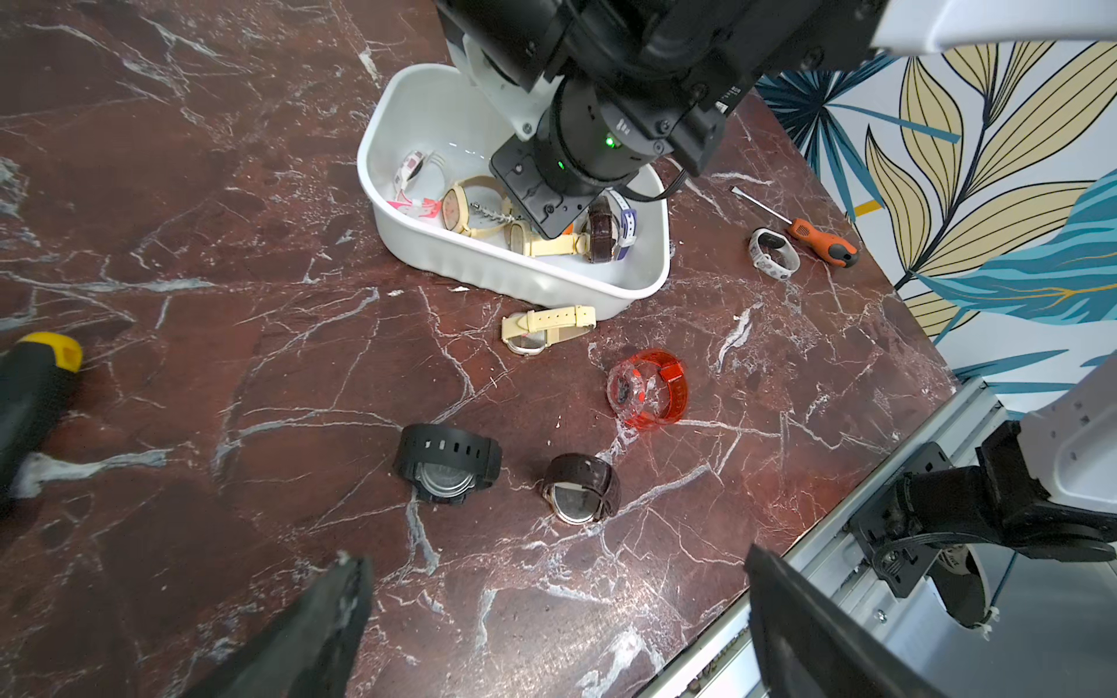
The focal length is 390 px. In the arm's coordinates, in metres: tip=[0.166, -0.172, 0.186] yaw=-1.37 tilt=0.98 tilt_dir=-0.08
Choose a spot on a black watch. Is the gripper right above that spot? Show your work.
Black watch: pixel (447, 463)
Going straight down, the gripper lands at: (446, 559)
Error right in the picture ≈ -0.015 m
Error up in the picture ≈ 0.044 m
Picture right, in the arm's axes = (cos(yaw), sin(yaw)) = (cos(-1.37), sin(-1.37)) = (0.199, -0.980)
Picture up, in the arm's axes = (-sin(yaw), cos(yaw)) = (0.980, 0.199)
Move = error right × picture right + error up × picture up = -0.015 × (0.199, -0.980) + 0.044 × (0.980, 0.199) = (0.040, 0.023) m
New position = tip + move = (0.166, -0.172) + (0.040, 0.023) = (0.206, -0.149) m
Distance to move = √(0.040² + 0.023²) = 0.046 m
Lined up (within 0.02 m)? 0.046 ≥ 0.02, so no
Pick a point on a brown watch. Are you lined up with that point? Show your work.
Brown watch: pixel (580, 487)
Going straight down, the gripper lands at: (446, 559)
Error right in the picture ≈ 0.079 m
Error up in the picture ≈ 0.040 m
Picture right, in the arm's axes = (cos(yaw), sin(yaw)) = (cos(-1.37), sin(-1.37)) = (0.199, -0.980)
Picture up, in the arm's axes = (-sin(yaw), cos(yaw)) = (0.980, 0.199)
Move = error right × picture right + error up × picture up = 0.079 × (0.199, -0.980) + 0.040 × (0.980, 0.199) = (0.055, -0.069) m
New position = tip + move = (0.166, -0.172) + (0.055, -0.069) = (0.221, -0.241) m
Distance to move = √(0.055² + (-0.069)²) = 0.088 m
Lined up (within 0.02 m)? 0.088 ≥ 0.02, so no
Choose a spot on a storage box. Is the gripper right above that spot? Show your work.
Storage box: pixel (484, 267)
Going straight down, the gripper lands at: (446, 559)
Error right in the picture ≈ -0.001 m
Error up in the picture ≈ 0.183 m
Picture right, in the arm's axes = (cos(yaw), sin(yaw)) = (cos(-1.37), sin(-1.37)) = (0.199, -0.980)
Picture up, in the arm's axes = (-sin(yaw), cos(yaw)) = (0.980, 0.199)
Move = error right × picture right + error up × picture up = -0.001 × (0.199, -0.980) + 0.183 × (0.980, 0.199) = (0.179, 0.037) m
New position = tip + move = (0.166, -0.172) + (0.179, 0.037) = (0.345, -0.135) m
Distance to move = √(0.179² + 0.037²) = 0.183 m
Lined up (within 0.02 m)? 0.183 ≥ 0.02, so no
